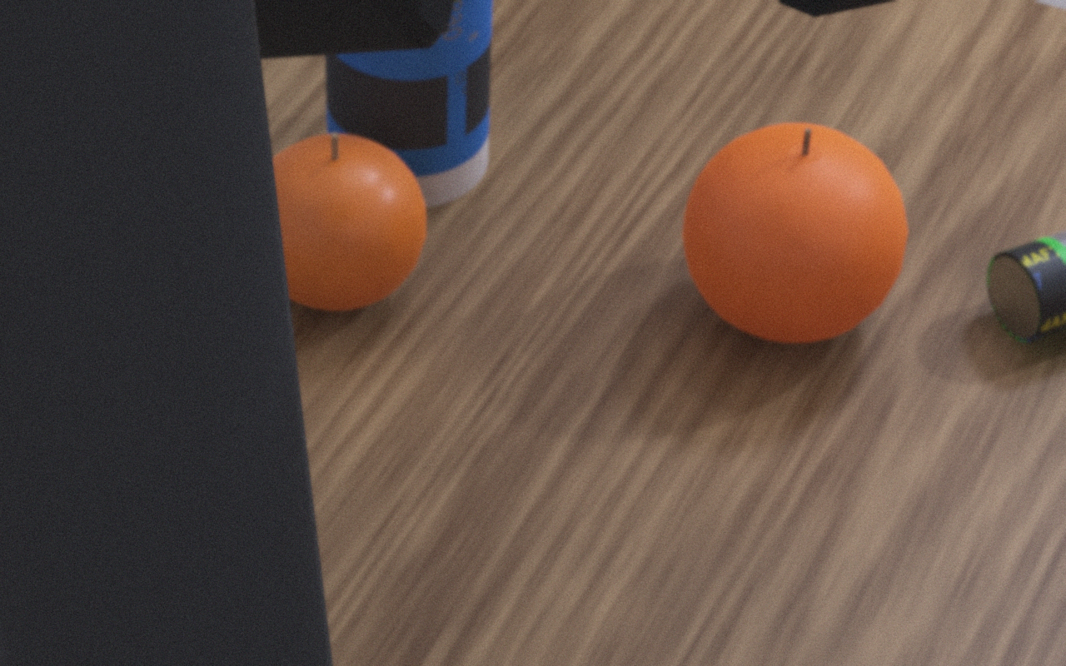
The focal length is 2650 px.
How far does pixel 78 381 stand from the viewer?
456 millimetres

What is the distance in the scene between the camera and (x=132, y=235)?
44.5 cm

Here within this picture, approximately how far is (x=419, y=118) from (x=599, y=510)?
0.548ft

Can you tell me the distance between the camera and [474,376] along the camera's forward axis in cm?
90.6

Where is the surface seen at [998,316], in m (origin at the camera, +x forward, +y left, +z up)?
(0.934, -0.164, 0.006)

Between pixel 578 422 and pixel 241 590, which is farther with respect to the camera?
pixel 578 422

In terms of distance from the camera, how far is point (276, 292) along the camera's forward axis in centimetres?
47.6

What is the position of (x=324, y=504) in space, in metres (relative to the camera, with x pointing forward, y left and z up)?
(0.861, 0.068, -0.056)

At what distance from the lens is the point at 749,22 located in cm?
106.0

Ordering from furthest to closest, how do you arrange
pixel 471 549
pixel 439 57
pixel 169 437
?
1. pixel 439 57
2. pixel 471 549
3. pixel 169 437

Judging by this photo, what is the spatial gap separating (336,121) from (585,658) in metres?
0.243

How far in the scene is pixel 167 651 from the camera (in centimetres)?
48.5

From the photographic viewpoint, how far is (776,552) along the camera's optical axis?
852 mm

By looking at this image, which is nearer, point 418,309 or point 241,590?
point 241,590

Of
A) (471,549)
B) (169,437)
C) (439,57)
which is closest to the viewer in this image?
(169,437)

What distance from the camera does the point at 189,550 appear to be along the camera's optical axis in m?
0.476

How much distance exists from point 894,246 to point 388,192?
6.76 inches

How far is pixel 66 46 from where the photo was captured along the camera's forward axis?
426 millimetres

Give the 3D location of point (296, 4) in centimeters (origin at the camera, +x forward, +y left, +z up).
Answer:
(65.3, 5.8, 8.1)

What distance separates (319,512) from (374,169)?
0.122 m

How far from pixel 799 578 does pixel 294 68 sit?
313 mm

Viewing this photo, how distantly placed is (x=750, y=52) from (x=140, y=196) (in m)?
0.628
